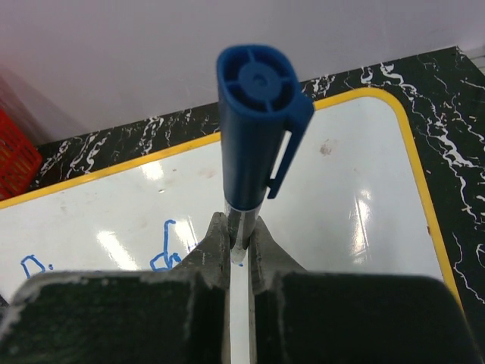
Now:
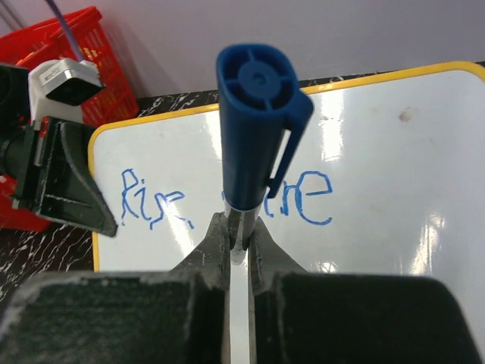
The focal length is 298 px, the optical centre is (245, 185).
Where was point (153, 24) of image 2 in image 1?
[40, 64]
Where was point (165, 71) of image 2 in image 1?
[66, 112]
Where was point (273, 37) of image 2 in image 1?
[179, 64]
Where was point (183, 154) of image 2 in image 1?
[94, 226]
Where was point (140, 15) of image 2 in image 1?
[21, 55]
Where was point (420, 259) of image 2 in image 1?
hidden
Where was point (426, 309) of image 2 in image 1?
on the gripper
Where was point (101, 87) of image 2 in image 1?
out of view
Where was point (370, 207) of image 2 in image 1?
[312, 248]
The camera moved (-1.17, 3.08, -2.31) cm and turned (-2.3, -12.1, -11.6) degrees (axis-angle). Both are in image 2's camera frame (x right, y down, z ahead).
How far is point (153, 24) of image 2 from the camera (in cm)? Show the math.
In image 1: (40, 64)
Lens distortion: small
Without the rotation = (40, 64) rotated by (2.3, 12.1, 11.6) degrees = (145, 33)
Disparity in y = 33 - 24 = 9 px, too small to triangulate
Depth by eye ~ 63.5 cm
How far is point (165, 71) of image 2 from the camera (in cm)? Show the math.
In image 1: (66, 112)
Lens distortion: small
Without the rotation = (66, 112) rotated by (2.3, 12.1, 11.6) degrees = (158, 80)
Disparity in y = 80 - 71 = 9 px, too small to triangulate
Depth by eye ~ 72.8 cm
